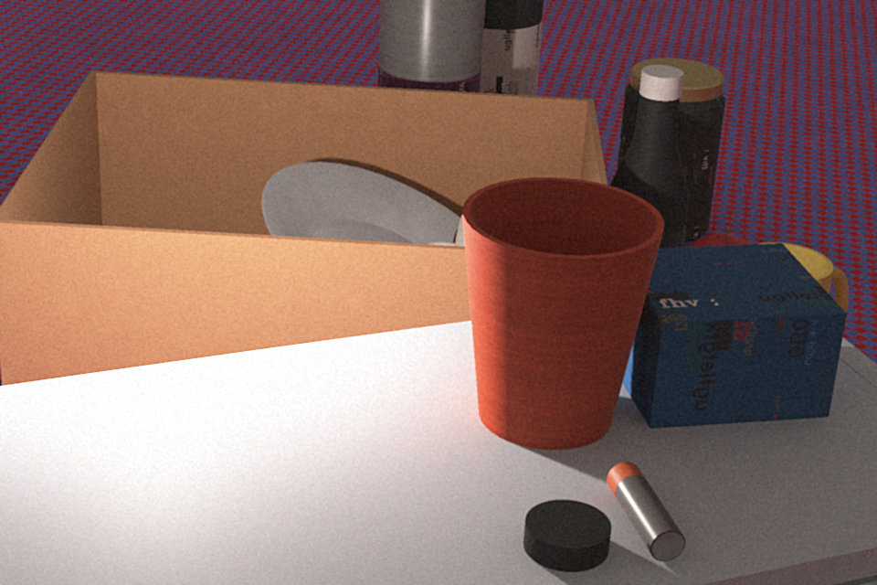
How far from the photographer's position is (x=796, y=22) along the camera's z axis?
214.7cm

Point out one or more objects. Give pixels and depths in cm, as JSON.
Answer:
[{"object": "box", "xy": [734, 338], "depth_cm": 71.7}, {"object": "cup", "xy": [555, 303], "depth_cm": 66.8}]

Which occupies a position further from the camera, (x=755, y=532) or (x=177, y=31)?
(x=177, y=31)

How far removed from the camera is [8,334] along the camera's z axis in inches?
43.23

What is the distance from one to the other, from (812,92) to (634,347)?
123.0 cm

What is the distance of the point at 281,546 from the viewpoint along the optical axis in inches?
25.07

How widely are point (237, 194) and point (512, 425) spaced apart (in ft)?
2.311

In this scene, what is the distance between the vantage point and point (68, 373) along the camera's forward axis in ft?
3.641

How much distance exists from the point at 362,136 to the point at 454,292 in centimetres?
30.6

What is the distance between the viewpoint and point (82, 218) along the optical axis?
1.310 m

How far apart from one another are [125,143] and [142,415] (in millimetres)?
671

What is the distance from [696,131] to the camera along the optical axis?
1451 millimetres

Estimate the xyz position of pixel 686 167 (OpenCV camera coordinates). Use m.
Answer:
(0.217, -0.109, 1.465)

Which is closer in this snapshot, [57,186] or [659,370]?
[659,370]

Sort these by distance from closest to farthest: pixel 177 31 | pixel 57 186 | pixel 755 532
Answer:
pixel 755 532
pixel 57 186
pixel 177 31

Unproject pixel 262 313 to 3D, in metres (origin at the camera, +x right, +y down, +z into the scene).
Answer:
(-0.114, 0.013, 1.086)

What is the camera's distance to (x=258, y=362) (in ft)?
2.511

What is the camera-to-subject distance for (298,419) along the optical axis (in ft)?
2.368
